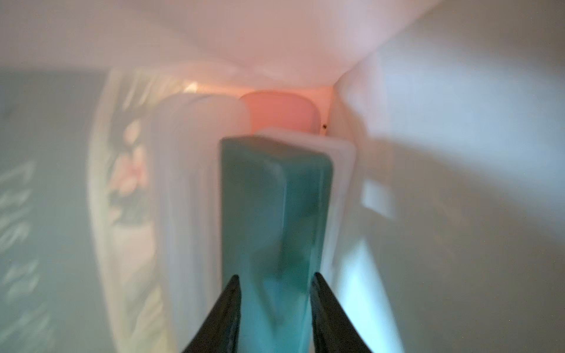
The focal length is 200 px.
- the depth at the spot at (x=235, y=314) (metres)? Round it.
- 0.07 metres, roughly.
- Am I right that the spot at (x=340, y=338) is closer to the camera than the spot at (x=248, y=305), or not? Reply YES or NO.
- YES.
- Estimate the distance that separates the spot at (x=246, y=273) and the spot at (x=340, y=338). Use metres. Round it.
- Somewhere around 0.06 metres.
